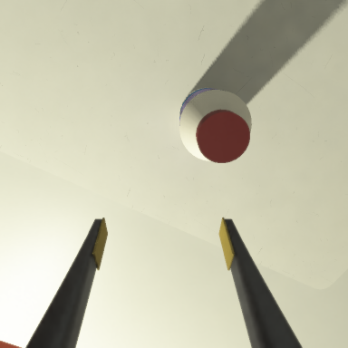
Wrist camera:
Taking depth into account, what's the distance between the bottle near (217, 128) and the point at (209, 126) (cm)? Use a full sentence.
Measured in 3D, the distance from the bottle near (217, 128) to the point at (209, 126) is 0.5 cm.

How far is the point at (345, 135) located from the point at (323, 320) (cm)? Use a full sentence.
From the point at (345, 135) to the point at (323, 320) it is 26.8 cm.

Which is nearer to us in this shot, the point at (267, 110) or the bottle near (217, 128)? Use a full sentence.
Of the point at (267, 110) and the bottle near (217, 128), the lower depth value goes to the bottle near (217, 128).

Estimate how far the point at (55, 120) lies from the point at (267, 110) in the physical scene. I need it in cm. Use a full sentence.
The distance separating the point at (267, 110) and the point at (55, 120) is roughly 22.1 cm.

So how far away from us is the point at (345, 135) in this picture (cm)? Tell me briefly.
The depth of the point at (345, 135) is 24.8 cm.

